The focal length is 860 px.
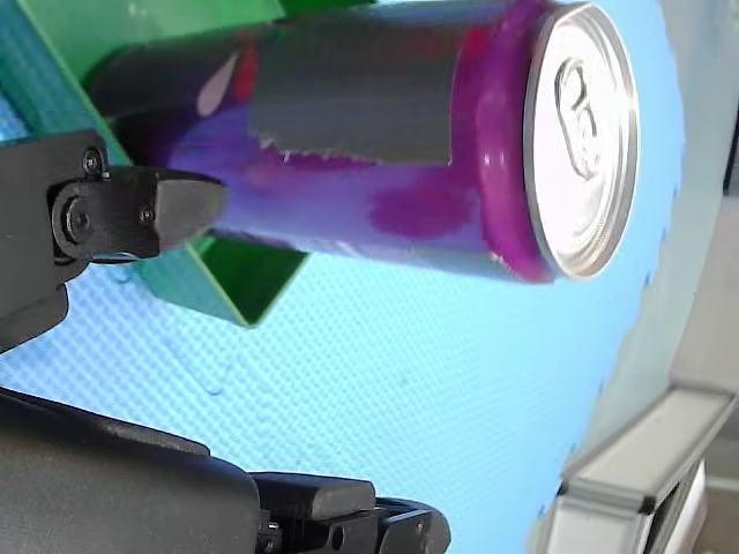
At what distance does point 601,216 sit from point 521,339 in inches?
11.60

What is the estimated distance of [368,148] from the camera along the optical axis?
16.6 cm

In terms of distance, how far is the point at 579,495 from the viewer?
47.64 inches

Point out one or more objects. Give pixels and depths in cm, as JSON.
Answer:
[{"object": "purple can", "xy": [381, 139], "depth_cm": 16.4}]

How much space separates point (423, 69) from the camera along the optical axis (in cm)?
15.7

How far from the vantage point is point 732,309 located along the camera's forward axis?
5.206 ft

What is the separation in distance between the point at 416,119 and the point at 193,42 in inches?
3.25

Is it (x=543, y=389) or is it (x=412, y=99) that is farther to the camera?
(x=543, y=389)

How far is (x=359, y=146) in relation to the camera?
16.7cm

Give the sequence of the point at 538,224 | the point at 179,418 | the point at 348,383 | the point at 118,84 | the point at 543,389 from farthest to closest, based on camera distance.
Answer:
the point at 543,389 > the point at 348,383 > the point at 179,418 > the point at 118,84 > the point at 538,224

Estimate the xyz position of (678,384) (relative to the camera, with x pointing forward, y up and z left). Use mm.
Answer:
(1576, -297, -706)

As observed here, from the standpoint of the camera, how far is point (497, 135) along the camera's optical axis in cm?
14.8

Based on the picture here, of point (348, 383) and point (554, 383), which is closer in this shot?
point (348, 383)

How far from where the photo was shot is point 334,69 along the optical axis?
0.564ft

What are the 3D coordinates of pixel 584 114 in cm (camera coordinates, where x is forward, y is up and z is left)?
(16.1, 2.6, -5.0)

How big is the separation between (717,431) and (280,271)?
137.6 centimetres

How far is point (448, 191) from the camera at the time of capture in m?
0.157
